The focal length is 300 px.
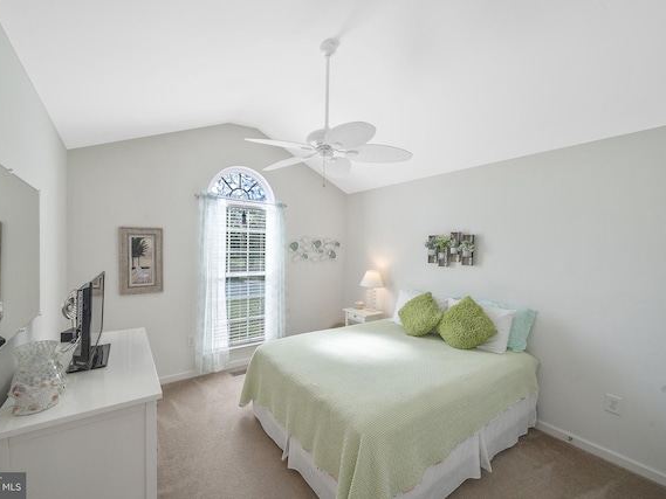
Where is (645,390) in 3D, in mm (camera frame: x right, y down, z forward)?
(2143, 976, 2163)

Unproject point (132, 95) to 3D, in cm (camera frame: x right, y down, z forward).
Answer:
(-139, -107, 200)

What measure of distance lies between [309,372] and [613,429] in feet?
7.42

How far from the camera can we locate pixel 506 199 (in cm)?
289

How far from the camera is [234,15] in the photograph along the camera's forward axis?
1.51m

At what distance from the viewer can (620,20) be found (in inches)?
62.5

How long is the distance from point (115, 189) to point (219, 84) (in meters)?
1.53

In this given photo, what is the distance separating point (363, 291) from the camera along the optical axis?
443 cm

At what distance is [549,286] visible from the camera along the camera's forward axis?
2.62 meters

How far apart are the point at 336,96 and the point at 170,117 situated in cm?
150

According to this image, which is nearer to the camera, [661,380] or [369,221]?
[661,380]

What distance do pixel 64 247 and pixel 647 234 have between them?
456 cm

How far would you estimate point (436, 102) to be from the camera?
2.44 metres

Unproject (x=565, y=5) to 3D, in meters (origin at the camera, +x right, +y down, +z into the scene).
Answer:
(1.16, -1.22, 1.56)

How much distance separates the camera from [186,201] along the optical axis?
10.6 feet

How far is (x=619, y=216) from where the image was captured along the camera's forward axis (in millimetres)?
2280

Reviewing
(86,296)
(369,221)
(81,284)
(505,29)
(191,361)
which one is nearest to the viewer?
(86,296)

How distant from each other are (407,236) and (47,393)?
3.44 m

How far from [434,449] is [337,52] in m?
2.56

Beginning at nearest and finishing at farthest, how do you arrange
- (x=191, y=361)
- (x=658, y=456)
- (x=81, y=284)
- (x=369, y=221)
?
(x=658, y=456) → (x=81, y=284) → (x=191, y=361) → (x=369, y=221)

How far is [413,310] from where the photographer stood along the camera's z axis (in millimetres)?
3077

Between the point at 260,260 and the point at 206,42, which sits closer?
the point at 206,42
